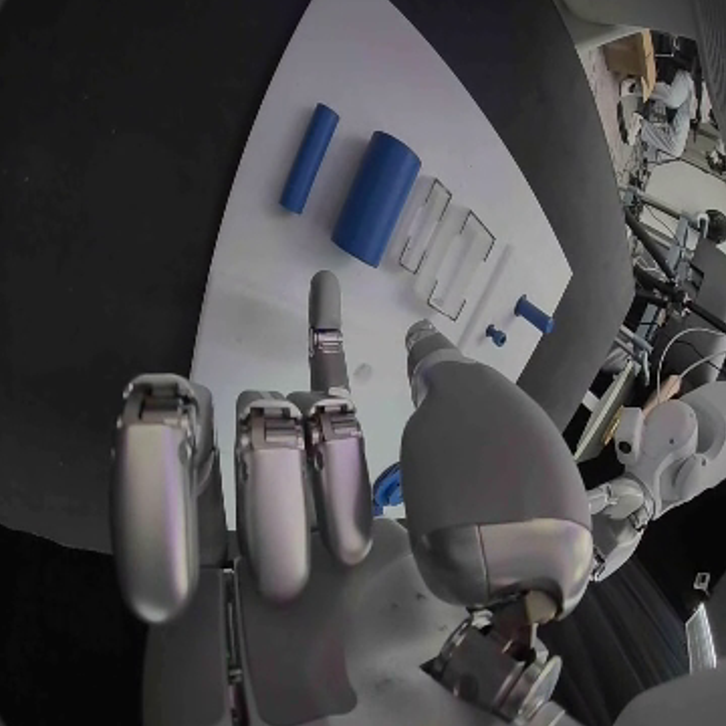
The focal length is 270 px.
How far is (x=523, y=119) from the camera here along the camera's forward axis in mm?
179

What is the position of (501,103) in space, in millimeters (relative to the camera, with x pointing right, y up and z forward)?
(112, 172, 166)

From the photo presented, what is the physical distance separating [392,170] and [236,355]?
0.14 meters

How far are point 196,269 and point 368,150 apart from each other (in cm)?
11.8

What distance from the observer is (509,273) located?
23.8cm

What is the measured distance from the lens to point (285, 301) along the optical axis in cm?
17.6

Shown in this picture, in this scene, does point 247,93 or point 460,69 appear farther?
point 460,69

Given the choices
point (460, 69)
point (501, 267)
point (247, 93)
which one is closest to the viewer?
point (247, 93)

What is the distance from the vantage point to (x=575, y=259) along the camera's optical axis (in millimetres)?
297

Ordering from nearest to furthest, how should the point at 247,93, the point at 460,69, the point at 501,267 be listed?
the point at 247,93 → the point at 460,69 → the point at 501,267

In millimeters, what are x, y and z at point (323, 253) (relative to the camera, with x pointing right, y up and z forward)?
(-26, 58, 172)

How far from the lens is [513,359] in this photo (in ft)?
1.03

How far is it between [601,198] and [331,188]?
0.39m

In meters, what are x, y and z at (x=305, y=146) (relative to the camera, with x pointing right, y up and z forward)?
(-0.032, 0.094, 0.127)

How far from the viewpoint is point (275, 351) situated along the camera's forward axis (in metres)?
0.19

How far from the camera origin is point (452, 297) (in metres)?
0.21

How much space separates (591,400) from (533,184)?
56.88 inches

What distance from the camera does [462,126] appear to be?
0.536ft

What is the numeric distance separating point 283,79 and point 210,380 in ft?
0.52

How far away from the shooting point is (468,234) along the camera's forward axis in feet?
0.61

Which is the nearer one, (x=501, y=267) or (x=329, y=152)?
(x=329, y=152)

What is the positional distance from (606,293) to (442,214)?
460 millimetres

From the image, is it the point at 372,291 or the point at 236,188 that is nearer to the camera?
the point at 236,188
